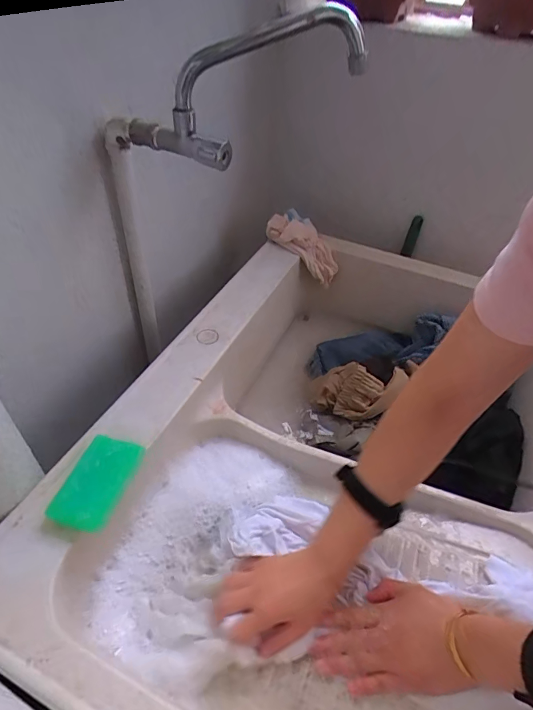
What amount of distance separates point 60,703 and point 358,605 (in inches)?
11.46

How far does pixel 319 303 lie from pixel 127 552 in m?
0.64

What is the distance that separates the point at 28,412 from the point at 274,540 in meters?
0.38

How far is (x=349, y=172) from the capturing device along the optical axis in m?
0.88

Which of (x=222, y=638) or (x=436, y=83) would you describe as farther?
(x=436, y=83)

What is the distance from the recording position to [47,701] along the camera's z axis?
332mm

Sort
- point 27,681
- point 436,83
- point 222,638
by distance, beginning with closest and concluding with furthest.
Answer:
point 27,681
point 222,638
point 436,83

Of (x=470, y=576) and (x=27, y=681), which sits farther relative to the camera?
(x=470, y=576)

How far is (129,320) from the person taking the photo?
26.93 inches

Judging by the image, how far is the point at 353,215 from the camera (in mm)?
945

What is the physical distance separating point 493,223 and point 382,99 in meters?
0.34

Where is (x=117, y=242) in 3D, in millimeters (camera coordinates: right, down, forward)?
(-221, -166, 615)

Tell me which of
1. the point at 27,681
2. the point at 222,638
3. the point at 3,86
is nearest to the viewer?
the point at 27,681

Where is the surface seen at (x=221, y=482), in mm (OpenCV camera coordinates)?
(-63, 179, 583)

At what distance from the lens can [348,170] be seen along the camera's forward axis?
87.7 cm

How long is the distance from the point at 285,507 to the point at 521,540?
0.913 feet

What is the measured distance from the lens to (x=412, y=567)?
0.49 meters

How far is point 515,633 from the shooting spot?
0.38 meters

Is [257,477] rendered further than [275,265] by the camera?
No

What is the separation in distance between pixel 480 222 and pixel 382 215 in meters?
0.20

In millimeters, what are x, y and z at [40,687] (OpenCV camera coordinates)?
(-186, 274, 338)

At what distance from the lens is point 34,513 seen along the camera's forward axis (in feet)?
1.45

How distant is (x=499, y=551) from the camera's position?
1.573 ft
